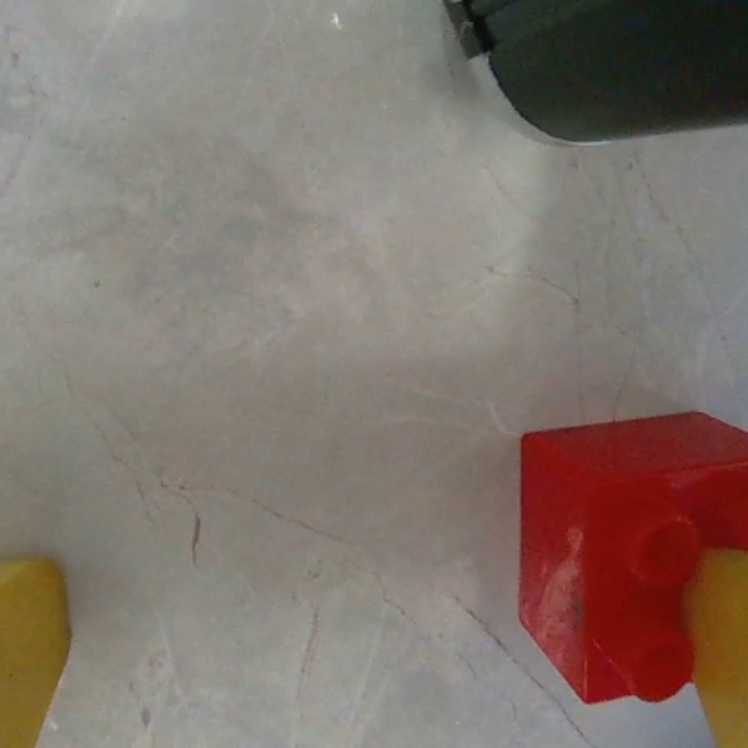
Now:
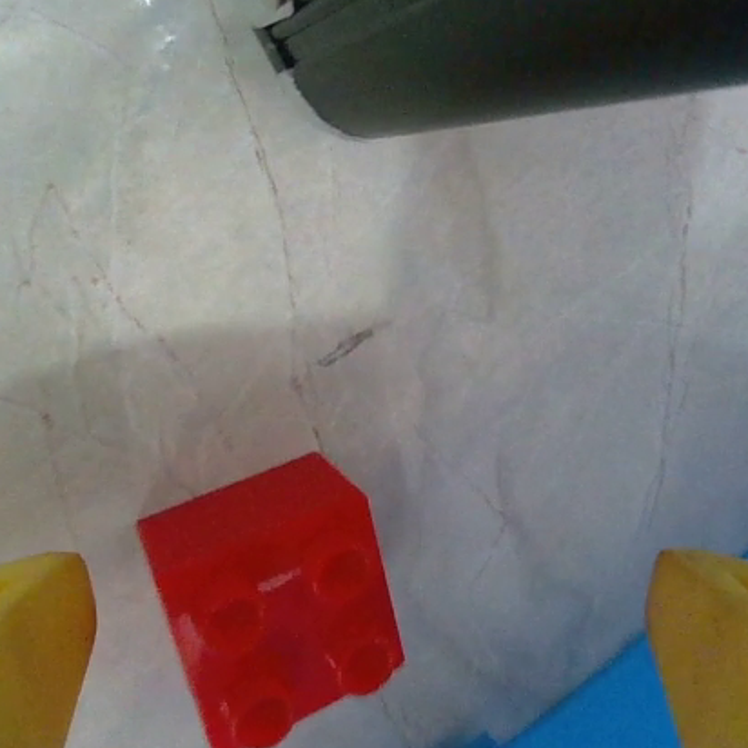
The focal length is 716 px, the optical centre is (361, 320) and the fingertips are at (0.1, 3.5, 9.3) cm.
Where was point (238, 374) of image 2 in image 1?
[742, 273]
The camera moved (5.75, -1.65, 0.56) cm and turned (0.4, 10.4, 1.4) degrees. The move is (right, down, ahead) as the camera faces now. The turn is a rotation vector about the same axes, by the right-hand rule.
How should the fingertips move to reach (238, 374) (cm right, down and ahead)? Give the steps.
Match in image 1: (742, 273)
Lens distortion: small
With the camera's turn undone = (742, 273) rotated by (-0.4, -10.4, -1.4) degrees = (587, 274)
Shift in x = 587 - 238 = 349 px
Pixels from centre = 587 - 361 = 226 px
Depth = (focal length · move right - pixels from centre · move ahead) / shift = (716 · 5.75 - 226 · 0.56) / 349 = (4117 - 126.56) / 349 = 3990.44 / 349 = 11.4 cm
Right of the camera = (x - centre x) · depth / focal length = (238 - 361) · 11.4 / 716 = -2.0 cm
Down from the camera = (y - centre y) · depth / focal length = (374 - 320) · 11.4 / 716 = 0.9 cm
Offset = (right, down, depth) - fingertips = (-2.0, 0.9, 11.4) - (0.1, 3.5, 9.3) = (-2.1, -2.6, 2.1) cm
Between the fingers? no
